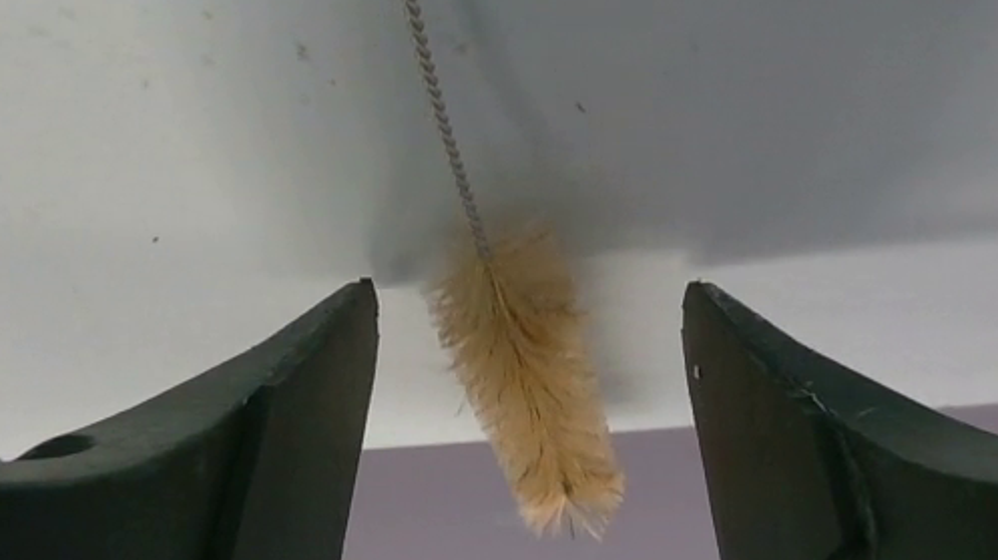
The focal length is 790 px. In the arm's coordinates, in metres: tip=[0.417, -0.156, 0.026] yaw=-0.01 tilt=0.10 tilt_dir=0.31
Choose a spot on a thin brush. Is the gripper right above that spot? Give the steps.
Thin brush: pixel (505, 302)
Where the gripper would land: (525, 277)
Offset right in the image ≈ -0.004 m
Offset up in the image ≈ -0.004 m
Image right, in the arm's axes = (cos(yaw), sin(yaw)) = (cos(-0.01), sin(-0.01)) = (1.000, -0.010)
Image up, in the arm's axes = (-sin(yaw), cos(yaw)) = (0.010, 1.000)
Move = offset right · image right + offset up · image up = -0.004 · (1.000, -0.010) + (-0.004) · (0.010, 1.000) = (-0.004, -0.004) m
New position = tip + move = (0.417, -0.156) + (-0.004, -0.004) = (0.413, -0.160) m
Distance to move = √((-0.004)² + (-0.004)²) = 0.006 m
Lined up (within 0.02 m)? 0.006 < 0.02, so yes
